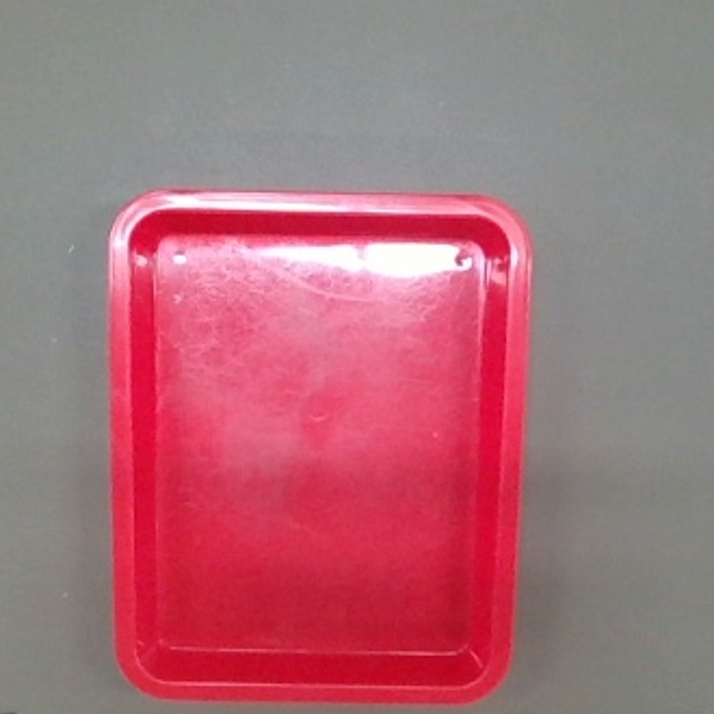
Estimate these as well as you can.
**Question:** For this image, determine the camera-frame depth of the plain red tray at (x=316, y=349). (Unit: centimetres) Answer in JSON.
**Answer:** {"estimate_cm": 55.6}

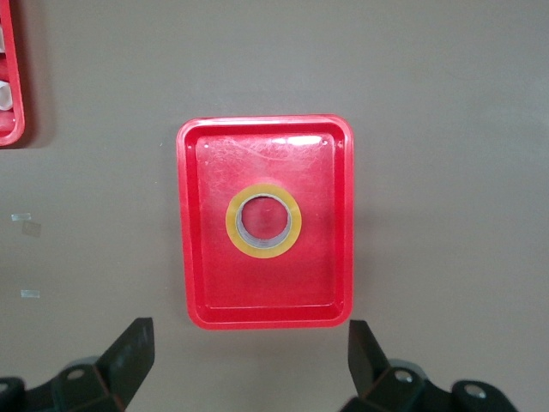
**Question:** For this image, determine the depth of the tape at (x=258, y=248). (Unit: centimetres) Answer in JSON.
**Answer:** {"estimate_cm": 49.2}

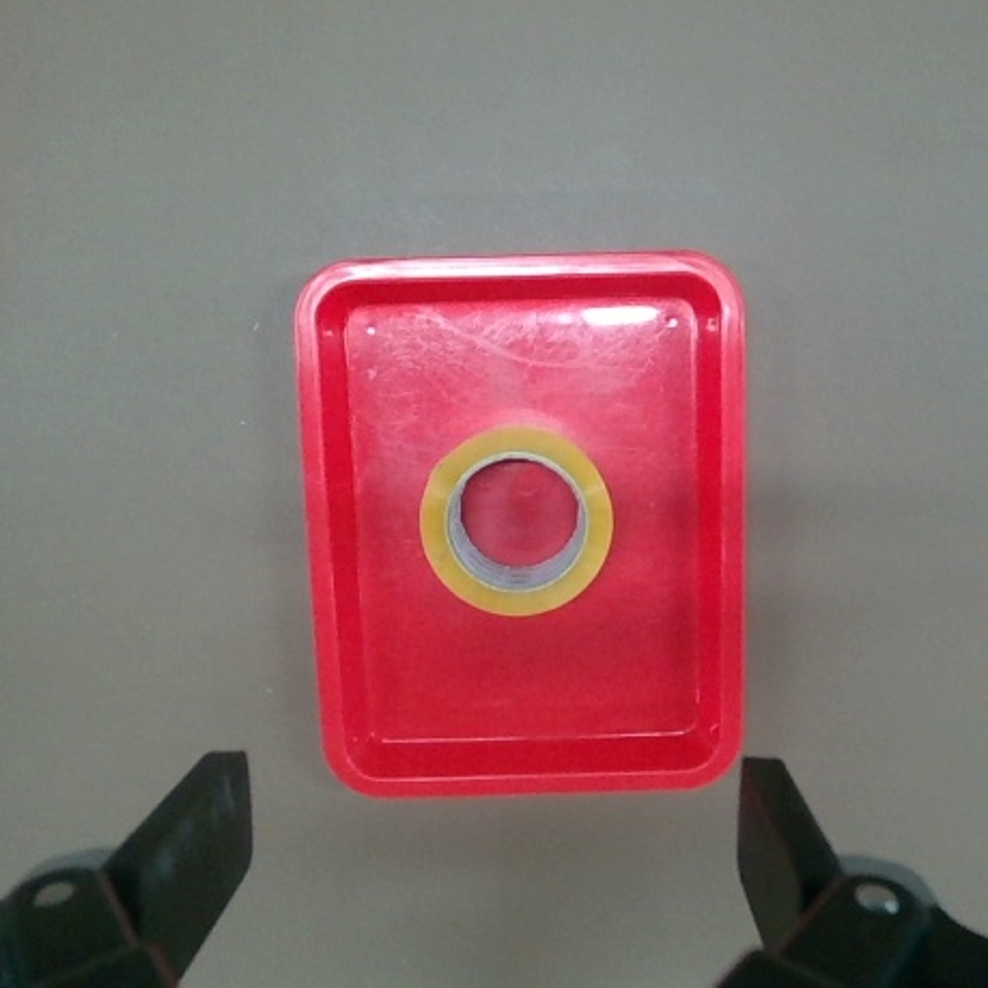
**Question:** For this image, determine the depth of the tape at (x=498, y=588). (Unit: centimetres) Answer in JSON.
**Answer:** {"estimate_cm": 48.7}

